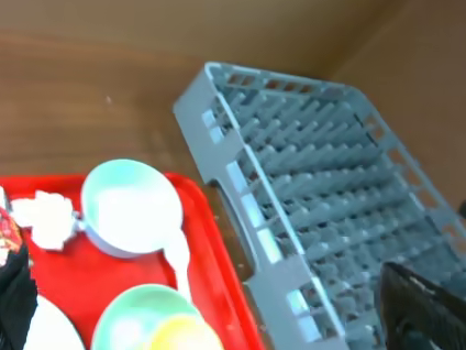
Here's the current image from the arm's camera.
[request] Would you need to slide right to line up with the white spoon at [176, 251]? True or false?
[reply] False.
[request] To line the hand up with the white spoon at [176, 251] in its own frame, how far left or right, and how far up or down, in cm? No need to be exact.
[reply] Left: 4 centimeters, down: 23 centimeters.
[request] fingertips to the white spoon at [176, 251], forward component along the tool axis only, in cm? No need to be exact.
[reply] 27 centimeters.
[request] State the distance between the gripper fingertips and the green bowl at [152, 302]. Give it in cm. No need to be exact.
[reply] 30 centimeters.
